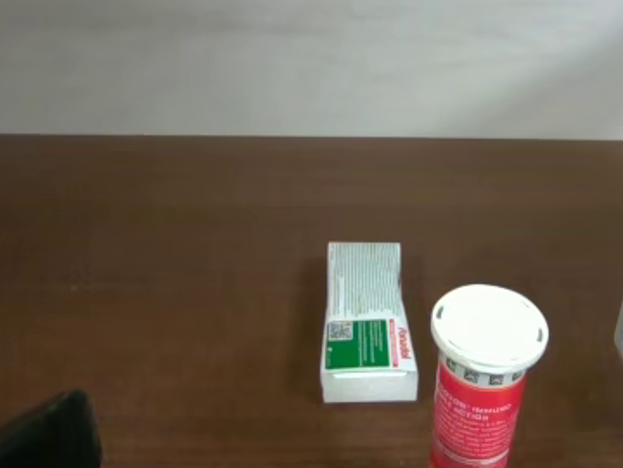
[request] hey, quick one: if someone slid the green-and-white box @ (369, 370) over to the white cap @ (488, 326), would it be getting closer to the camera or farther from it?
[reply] closer
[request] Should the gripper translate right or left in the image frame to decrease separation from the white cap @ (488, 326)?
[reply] right
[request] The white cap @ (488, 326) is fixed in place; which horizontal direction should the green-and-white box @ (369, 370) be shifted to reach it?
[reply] right
